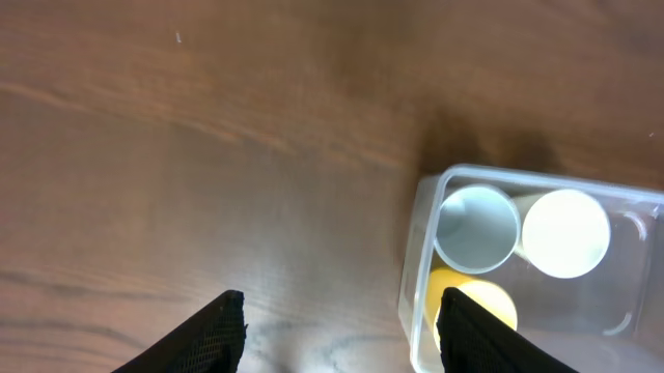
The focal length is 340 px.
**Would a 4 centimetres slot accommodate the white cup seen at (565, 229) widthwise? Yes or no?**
No

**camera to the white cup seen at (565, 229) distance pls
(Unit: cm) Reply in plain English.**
The distance from the camera to the white cup seen at (565, 229) is 29.9 centimetres.

